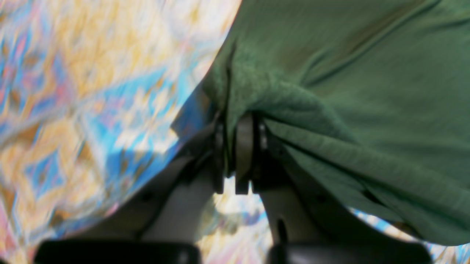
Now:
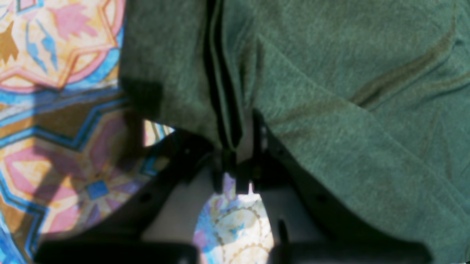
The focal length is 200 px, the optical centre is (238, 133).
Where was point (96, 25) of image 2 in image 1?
[230, 13]
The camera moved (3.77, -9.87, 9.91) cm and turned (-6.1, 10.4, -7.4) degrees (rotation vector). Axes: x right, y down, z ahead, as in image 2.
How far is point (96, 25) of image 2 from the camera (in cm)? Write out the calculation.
In image 1: (230, 13)
Lens distortion: small
Corrected for the turn = (230, 13) rotated by (6.1, -10.4, 7.4) degrees = (210, -23)
Shift in x = 210 - 96 = 114 px
Pixels from centre = 210 - 238 = -28 px
Depth = (focal length · move right - pixels from centre · move ahead) / shift = (200 · 3.77 - (-28) · 9.91) / 114 = (754 - (-277.48)) / 114 = 1031.48 / 114 = 9.0 cm
